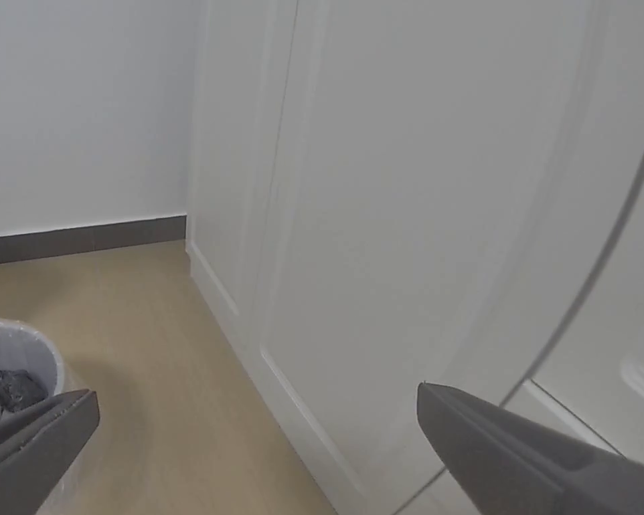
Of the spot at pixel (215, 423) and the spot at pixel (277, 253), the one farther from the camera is the spot at pixel (215, 423).
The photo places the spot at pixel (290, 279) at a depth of 50.3 centimetres.
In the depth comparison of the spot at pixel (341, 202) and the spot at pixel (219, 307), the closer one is the spot at pixel (341, 202).
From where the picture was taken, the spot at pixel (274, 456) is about 59.6 centimetres away.
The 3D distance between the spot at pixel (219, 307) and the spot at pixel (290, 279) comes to 34.8 centimetres.
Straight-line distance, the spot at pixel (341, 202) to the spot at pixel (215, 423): 49.6 centimetres.
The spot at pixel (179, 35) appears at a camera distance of 76.4 centimetres.
